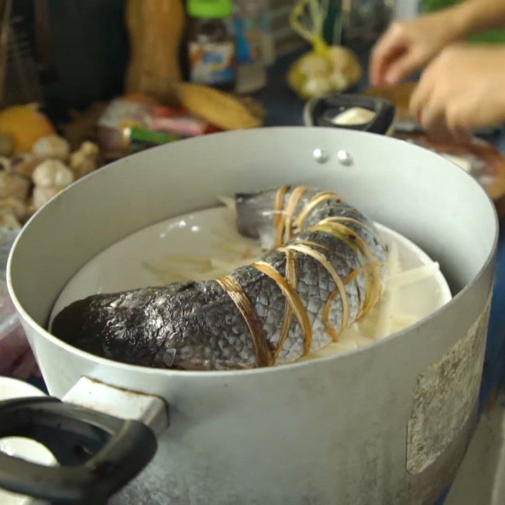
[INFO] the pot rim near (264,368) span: 31 cm
